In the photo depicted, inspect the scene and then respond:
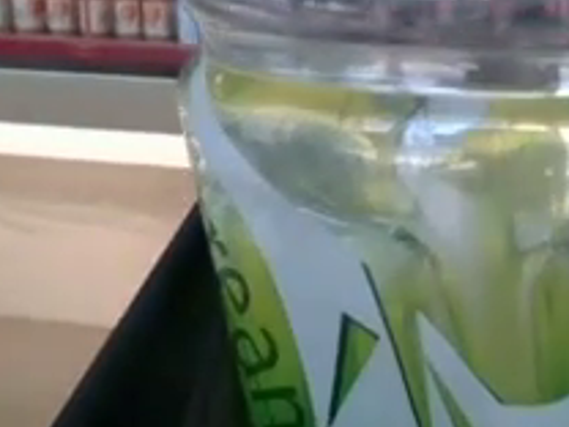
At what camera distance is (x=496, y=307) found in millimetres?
77

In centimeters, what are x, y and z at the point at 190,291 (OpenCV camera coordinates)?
(-1.0, 0.9, 10.2)

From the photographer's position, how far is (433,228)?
0.246 ft

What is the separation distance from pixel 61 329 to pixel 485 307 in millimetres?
588

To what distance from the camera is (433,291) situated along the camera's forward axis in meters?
0.077

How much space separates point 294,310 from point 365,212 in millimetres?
12

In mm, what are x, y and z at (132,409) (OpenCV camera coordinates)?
(-14, 19, 90)

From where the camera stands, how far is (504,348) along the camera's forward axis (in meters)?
0.078

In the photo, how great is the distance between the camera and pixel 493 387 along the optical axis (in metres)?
0.079

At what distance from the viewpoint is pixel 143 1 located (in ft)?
6.479

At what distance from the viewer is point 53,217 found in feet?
2.040

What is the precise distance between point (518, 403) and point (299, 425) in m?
0.022

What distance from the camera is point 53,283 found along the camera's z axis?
64.0 centimetres

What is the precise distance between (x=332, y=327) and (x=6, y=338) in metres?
0.584

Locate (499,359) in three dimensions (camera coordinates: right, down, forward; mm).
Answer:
(19, 13, 78)

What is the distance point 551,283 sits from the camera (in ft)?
0.249

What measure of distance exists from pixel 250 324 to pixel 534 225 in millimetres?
29
